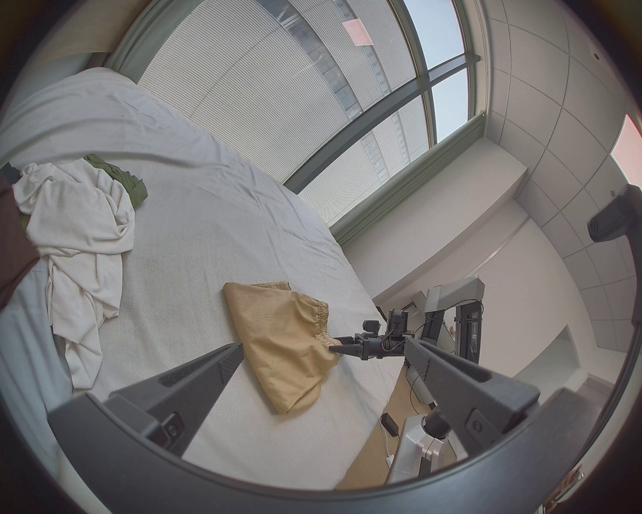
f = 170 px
Does point column 320, row 233 or point column 438, row 205 sit farther from the camera?
point column 438, row 205
camera to point column 327, row 244 distance pls
117.9 centimeters
What's the as-the-crow-flies distance from point column 438, row 205 to point column 423, row 241?
50.0 centimeters
Which is nearest the camera out of point column 423, row 241 and point column 289, row 134?
point column 289, row 134
What's the distance to point column 382, row 391 from the camera position?
51.8 centimeters
what is distance of point column 273, row 392 to the camera
23.1 centimeters
